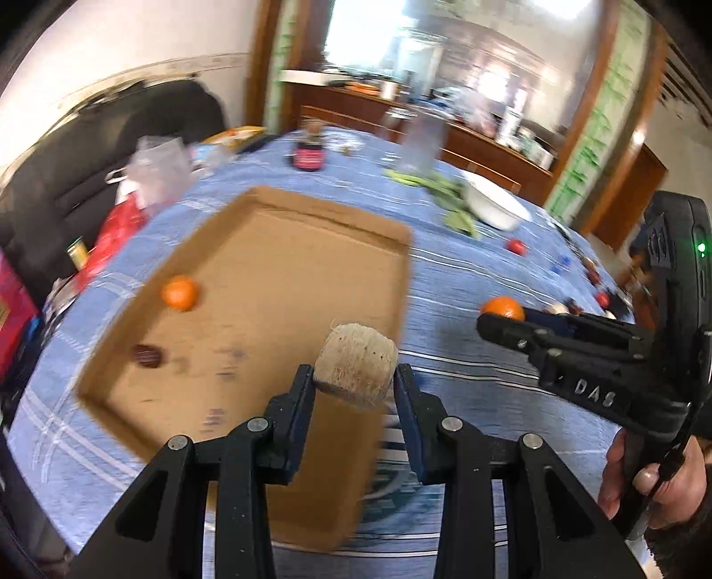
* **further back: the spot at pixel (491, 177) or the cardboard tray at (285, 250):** The spot at pixel (491, 177)
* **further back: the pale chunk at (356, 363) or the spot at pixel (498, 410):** The spot at pixel (498, 410)
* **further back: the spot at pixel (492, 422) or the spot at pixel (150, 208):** The spot at pixel (150, 208)
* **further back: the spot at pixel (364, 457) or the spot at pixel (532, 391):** The spot at pixel (532, 391)
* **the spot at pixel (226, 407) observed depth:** 16.7 centimeters
